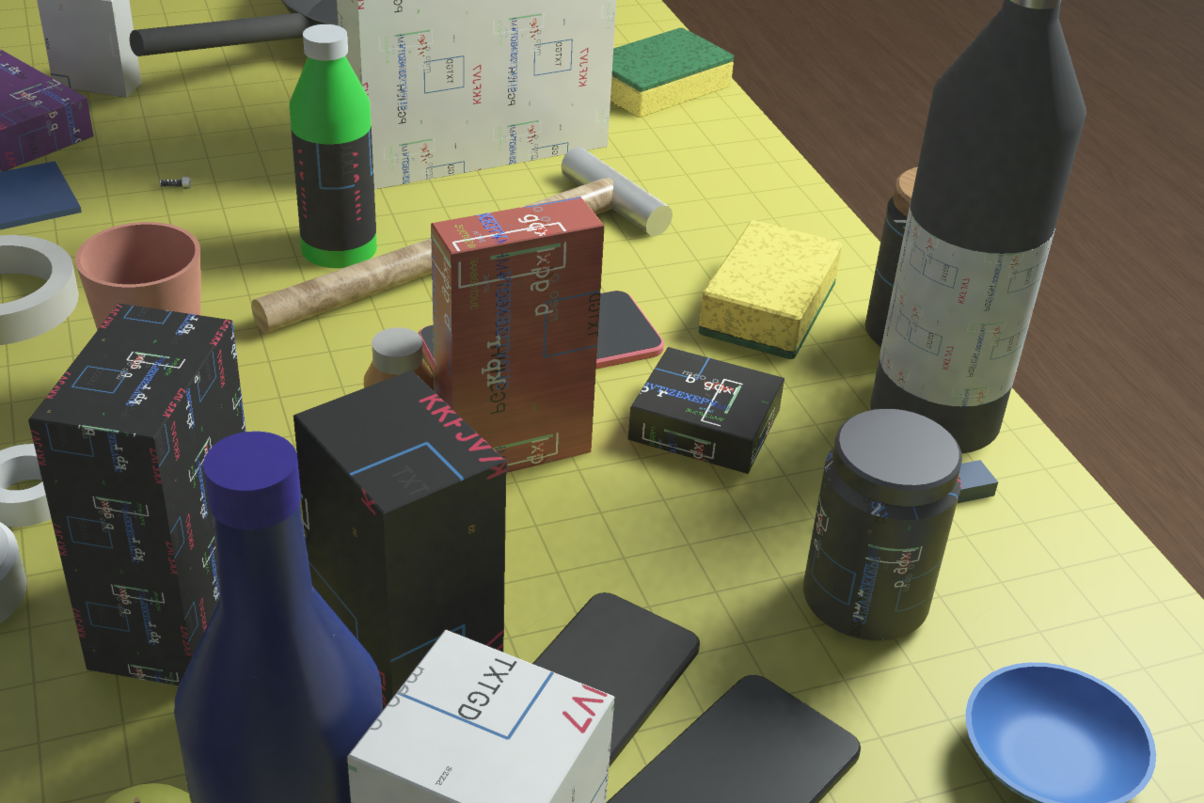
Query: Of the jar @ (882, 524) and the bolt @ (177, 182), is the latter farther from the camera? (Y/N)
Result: Y.
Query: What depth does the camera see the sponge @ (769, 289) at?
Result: 107.0 cm.
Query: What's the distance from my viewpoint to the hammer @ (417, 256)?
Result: 110.6 cm.
